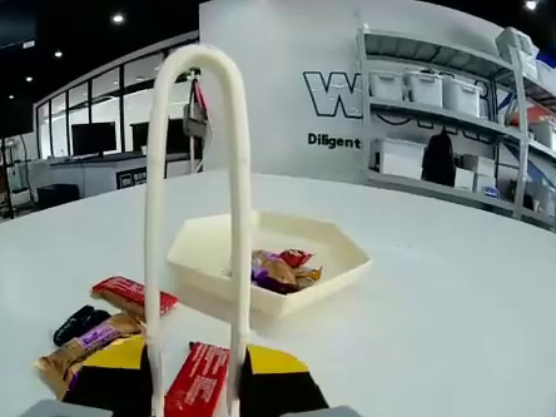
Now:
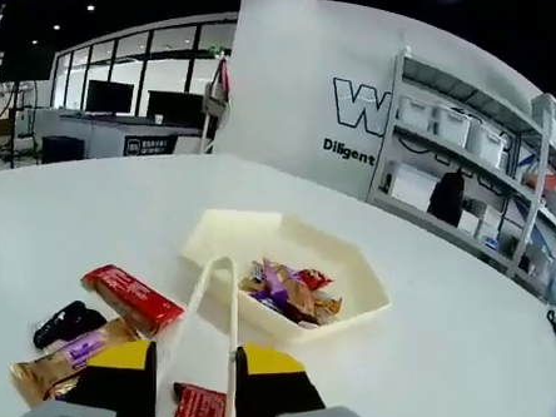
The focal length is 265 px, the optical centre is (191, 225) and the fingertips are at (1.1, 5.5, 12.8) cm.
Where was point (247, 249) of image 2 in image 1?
[227, 245]
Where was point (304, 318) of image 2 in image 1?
[287, 290]
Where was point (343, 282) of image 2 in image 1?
[324, 253]
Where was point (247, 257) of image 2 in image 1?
[228, 251]
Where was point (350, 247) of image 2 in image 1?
[327, 224]
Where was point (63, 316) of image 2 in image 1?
[75, 318]
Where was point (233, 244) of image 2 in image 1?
[214, 243]
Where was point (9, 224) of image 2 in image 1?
[20, 261]
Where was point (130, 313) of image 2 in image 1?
[132, 308]
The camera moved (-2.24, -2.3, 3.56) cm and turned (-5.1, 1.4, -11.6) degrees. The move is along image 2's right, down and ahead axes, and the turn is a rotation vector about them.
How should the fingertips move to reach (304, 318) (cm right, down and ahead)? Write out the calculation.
Match in image 1: (287, 290)
Lens distortion: too large to triangulate
Depth ≈ 16.7 cm
Right of the camera ≈ 8.0 cm
Down from the camera ≈ 6.6 cm
From the fingertips = (right, down, depth) - fingertips = (8.0, 6.6, 16.7) - (1.1, 5.5, 12.8) = (6.9, 1.1, 3.9) cm
Between the fingers? no
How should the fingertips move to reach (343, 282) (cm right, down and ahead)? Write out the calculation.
Match in image 1: (324, 253)
Lens distortion: too large to triangulate
Depth ≈ 25.3 cm
Right of the camera ≈ 16.8 cm
Down from the camera ≈ 6.3 cm
From the fingertips = (right, down, depth) - fingertips = (16.8, 6.3, 25.3) - (1.1, 5.5, 12.8) = (15.7, 0.8, 12.5) cm
Between the fingers? no
